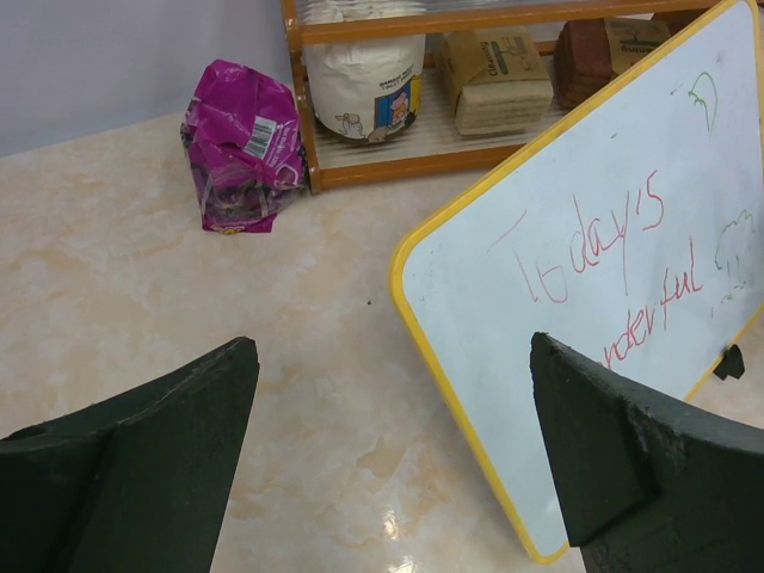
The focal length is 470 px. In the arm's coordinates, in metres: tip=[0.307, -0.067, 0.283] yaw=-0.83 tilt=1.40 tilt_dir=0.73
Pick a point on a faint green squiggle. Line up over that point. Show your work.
Faint green squiggle: pixel (698, 100)
Spot straight below the gripper: (384, 476)
Offset right in the image ≈ 0.211 m
Offset up in the image ≈ 0.211 m
Image right, in the arm's axes = (cos(yaw), sin(yaw)) = (cos(-0.83), sin(-0.83)) = (0.675, -0.738)
Image up, in the arm's axes = (-sin(yaw), cos(yaw)) = (0.738, 0.675)
Move = offset right × image right + offset up × image up = 0.211 × (0.675, -0.738) + 0.211 × (0.738, 0.675) = (0.298, -0.013) m
Goal = tip + move = (0.307, -0.067) + (0.298, -0.013) = (0.605, -0.080) m
Length of the move = √(0.298² + (-0.013)²) = 0.298 m
Lined up to begin with (within 0.02 m)? 0.298 ≥ 0.02, so no
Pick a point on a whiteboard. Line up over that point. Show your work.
Whiteboard: pixel (614, 239)
Spot straight below the gripper: (384, 476)
Offset right in the image ≈ 0.145 m
Offset up in the image ≈ 0.118 m
Image right, in the arm's axes = (cos(yaw), sin(yaw)) = (cos(-0.83), sin(-0.83)) = (0.675, -0.738)
Image up, in the arm's axes = (-sin(yaw), cos(yaw)) = (0.738, 0.675)
Move = offset right × image right + offset up × image up = 0.145 × (0.675, -0.738) + 0.118 × (0.738, 0.675) = (0.185, -0.027) m
Goal = tip + move = (0.307, -0.067) + (0.185, -0.027) = (0.492, -0.094) m
Length of the move = √(0.185² + (-0.027)²) = 0.187 m
Lined up to begin with (within 0.02 m)? 0.187 ≥ 0.02, so no
